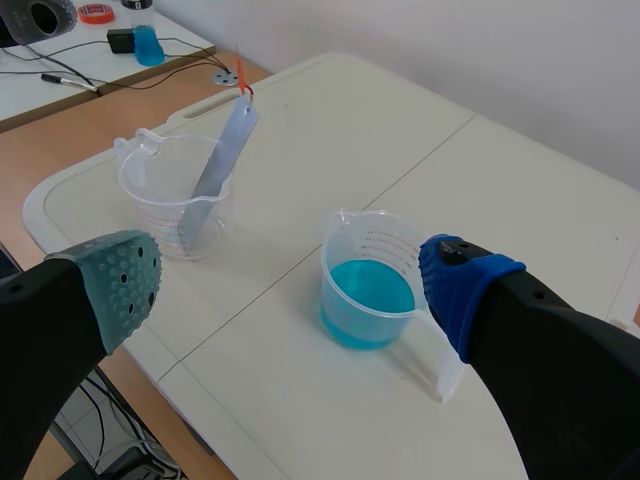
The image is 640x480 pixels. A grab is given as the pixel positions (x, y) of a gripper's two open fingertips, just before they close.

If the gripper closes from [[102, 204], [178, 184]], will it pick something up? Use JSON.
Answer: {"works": true}

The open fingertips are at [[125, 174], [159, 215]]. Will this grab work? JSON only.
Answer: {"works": false, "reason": "too_narrow"}

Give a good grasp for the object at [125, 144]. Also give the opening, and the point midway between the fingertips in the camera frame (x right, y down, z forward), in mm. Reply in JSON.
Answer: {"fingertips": [[207, 136], [262, 117]], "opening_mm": 52, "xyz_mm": [-77, -94, 332]}

